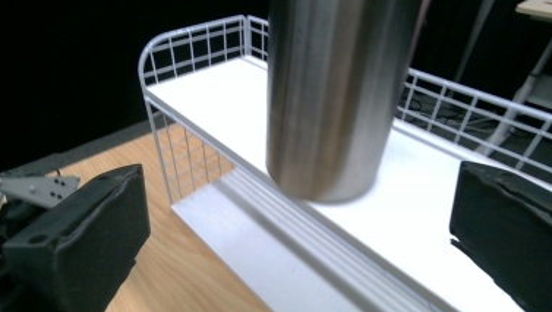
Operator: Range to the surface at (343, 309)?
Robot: about 0.351 m
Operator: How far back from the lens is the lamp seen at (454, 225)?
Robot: no lamp in view
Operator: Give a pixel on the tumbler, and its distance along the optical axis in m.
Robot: (336, 84), 0.169 m
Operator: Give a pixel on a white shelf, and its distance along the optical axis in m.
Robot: (213, 97), 0.329 m
